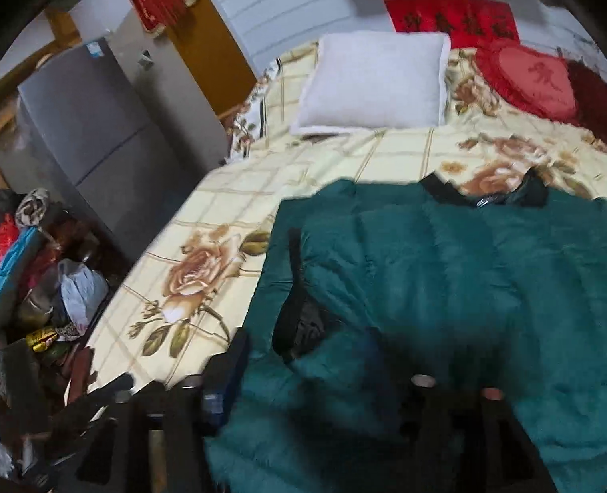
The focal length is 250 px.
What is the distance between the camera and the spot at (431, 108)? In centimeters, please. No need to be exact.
45 cm
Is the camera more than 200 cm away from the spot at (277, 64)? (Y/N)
N
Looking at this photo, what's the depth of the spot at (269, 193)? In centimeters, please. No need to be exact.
45 cm
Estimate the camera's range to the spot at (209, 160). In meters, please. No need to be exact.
1.45 m
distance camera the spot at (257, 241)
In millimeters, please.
349 mm
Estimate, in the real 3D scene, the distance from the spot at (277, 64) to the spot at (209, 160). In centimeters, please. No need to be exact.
88 cm
